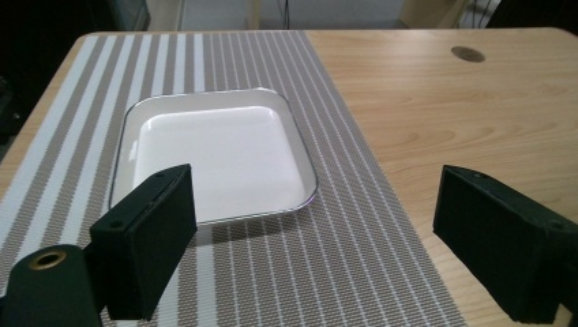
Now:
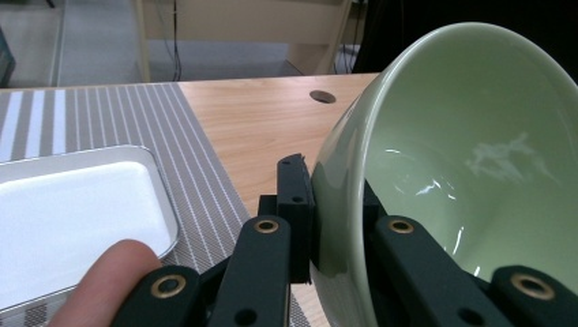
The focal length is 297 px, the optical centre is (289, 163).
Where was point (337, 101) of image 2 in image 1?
[486, 60]
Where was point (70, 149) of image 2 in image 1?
[208, 89]
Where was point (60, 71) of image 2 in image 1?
[183, 26]
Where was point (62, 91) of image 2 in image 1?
[199, 35]
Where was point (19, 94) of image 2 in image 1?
[166, 36]
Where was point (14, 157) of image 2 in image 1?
[164, 92]
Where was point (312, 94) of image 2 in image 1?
[455, 50]
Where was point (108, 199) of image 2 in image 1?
[243, 141]
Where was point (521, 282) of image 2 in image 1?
on the gripper
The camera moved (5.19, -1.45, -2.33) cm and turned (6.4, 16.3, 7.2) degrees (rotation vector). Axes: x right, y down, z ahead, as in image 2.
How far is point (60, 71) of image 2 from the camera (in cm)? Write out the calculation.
Match in image 1: (183, 26)
Lens distortion: small
Corrected for the turn = (183, 26) rotated by (-6.4, -16.3, -7.2) degrees = (64, 67)
Parallax in x = 64 - 60 = 4 px, too small to triangulate
Estimated depth ≈ 164.3 cm
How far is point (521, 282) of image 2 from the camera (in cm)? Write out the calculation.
Match in image 1: it moves with the camera, so can't triangulate
Estimated depth ≈ 5.7 cm
